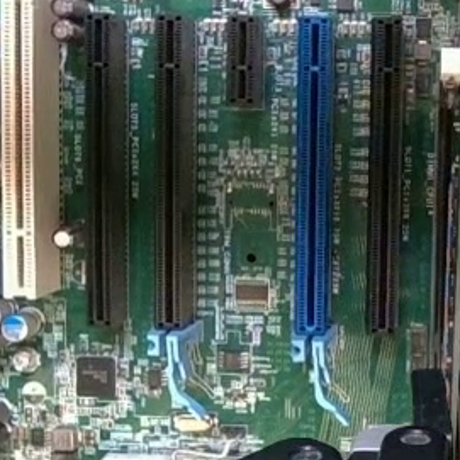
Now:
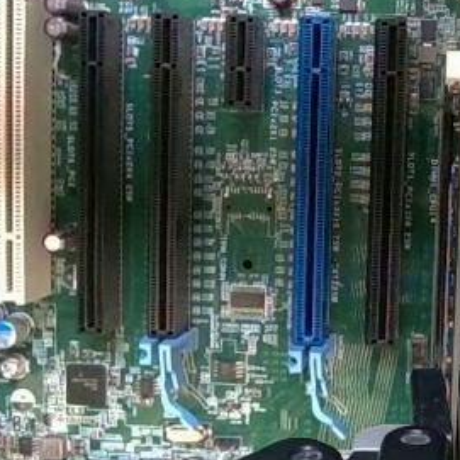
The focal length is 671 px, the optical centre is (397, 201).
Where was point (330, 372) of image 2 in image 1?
[332, 361]
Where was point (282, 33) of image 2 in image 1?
[282, 32]
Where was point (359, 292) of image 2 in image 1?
[359, 284]
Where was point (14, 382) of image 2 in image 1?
[25, 375]
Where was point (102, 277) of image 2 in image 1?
[110, 272]
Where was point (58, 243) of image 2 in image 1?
[67, 239]
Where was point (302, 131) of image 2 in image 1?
[303, 127]
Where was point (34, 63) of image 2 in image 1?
[42, 65]
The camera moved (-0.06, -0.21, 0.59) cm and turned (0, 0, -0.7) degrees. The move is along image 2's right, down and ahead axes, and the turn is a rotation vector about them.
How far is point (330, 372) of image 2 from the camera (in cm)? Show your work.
Match in image 1: (332, 361)
Lens distortion: small
Without the rotation = (332, 361) rotated by (0, 0, 0.7) degrees = (330, 360)
Shift in y = 360 − 372 = -12 px
Pixels from centre = 360 − 201 = 159 px
Depth = (focal length × move down − pixels from centre × move ahead) / shift = (671 × (-0.21) − 159 × 0.59) / (-12) = (-140.91 − 93.81) / (-12) = -234.72 / (-12) = 19.6 cm
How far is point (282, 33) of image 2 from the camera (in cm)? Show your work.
Match in image 1: (282, 32)
Lens distortion: small
Without the rotation = (282, 32) rotated by (0, 0, 0.7) degrees = (284, 31)
Shift in x = 284 − 282 = 2 px, too small to triangulate
Depth ≈ 19.0 cm
